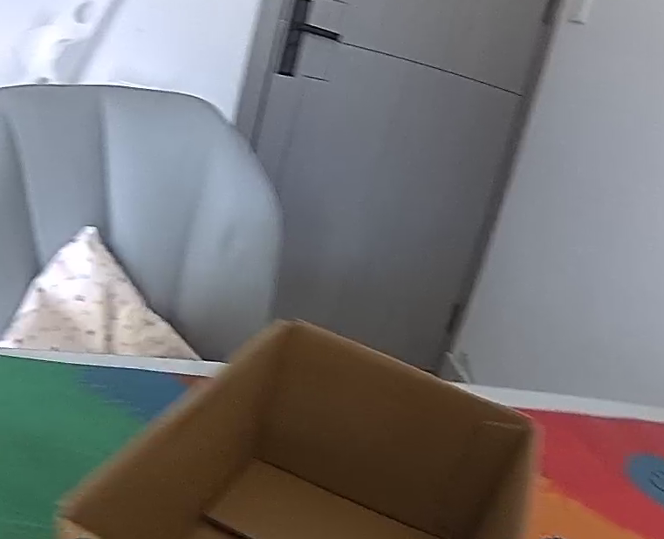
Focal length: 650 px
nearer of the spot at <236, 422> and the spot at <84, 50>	spot at <236, 422>
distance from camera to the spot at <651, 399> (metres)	1.28
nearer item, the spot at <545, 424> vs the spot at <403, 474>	spot at <403, 474>
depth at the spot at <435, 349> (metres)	2.27
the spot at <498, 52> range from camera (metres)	1.91
